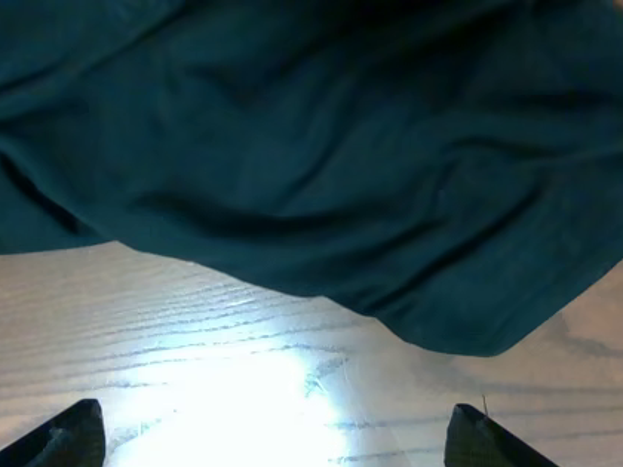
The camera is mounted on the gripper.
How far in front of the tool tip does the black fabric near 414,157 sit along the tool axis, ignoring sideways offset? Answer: That'd be 0.215 m.
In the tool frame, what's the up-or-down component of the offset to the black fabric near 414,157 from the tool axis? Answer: About 0.010 m up.
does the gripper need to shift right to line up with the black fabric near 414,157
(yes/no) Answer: yes
